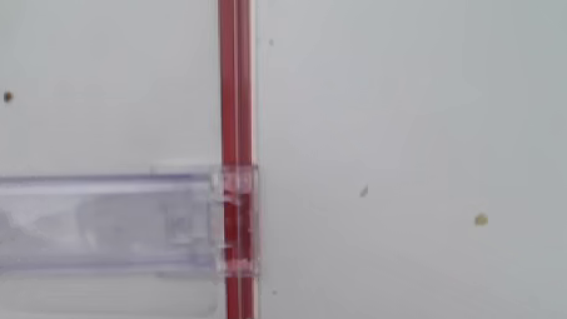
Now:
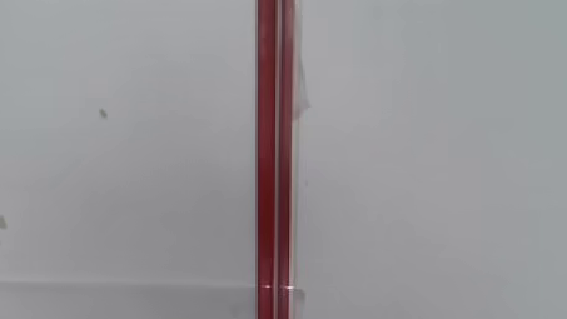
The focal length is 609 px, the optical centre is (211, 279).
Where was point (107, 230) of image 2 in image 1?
out of view
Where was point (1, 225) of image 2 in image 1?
out of view
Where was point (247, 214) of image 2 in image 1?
out of view
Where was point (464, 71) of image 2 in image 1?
out of view
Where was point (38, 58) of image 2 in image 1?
out of view
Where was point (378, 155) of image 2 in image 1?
out of view
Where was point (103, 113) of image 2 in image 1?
out of view
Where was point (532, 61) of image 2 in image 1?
out of view
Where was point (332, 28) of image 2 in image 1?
out of view
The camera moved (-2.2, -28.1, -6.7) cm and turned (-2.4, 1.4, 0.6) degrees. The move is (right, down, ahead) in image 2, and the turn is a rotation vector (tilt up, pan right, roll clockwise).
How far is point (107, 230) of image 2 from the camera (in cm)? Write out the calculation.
Match in image 1: out of view, so can't triangulate
Depth ≈ 19.3 cm
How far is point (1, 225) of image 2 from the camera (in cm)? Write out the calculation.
Match in image 1: out of view, so can't triangulate
Depth ≈ 19.1 cm
